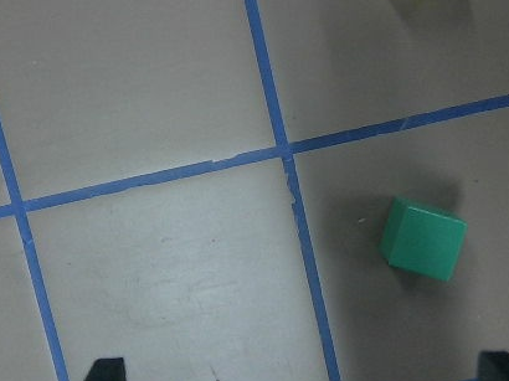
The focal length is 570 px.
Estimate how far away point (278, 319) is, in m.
0.508
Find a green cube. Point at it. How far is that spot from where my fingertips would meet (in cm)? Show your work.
Where the fingertips would meet: at (297, 367), depth ≈ 16.0 cm
Green cube: at (421, 238), depth ≈ 45.2 cm
Ahead = object depth − fingertip depth = 45.2 − 16.0 = 29.2 cm
Right of the fingertips ≈ 11.9 cm
Down from the fingertips ≈ 0.5 cm
Distance = √(ahead² + right² + down²) = √(29.2² + 11.9² + 0.5²) = 31.5 cm
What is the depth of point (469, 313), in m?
0.501
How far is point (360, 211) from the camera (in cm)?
49.5
